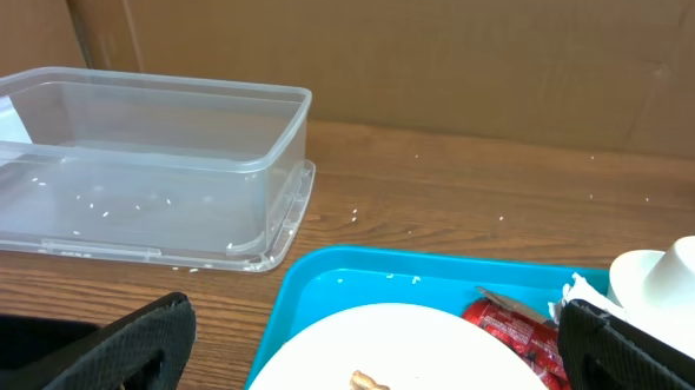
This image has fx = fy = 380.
> I need the white plate at (406,343) at the red wrapper at (527,336). Do I move it left or right in the picture?
1: right
2: left
1
> What vertical direction in the picture is the red wrapper at (527,336) from the tray at (344,277), up or down?
1: up
2: down
2
> which way does the tray at (344,277) move in the image to get to the white plate at (406,343), up or down?
1: up
2: down
2
> State which side of the image the tray at (344,277) should be moved toward to align with the gripper.
1: right
2: left
1
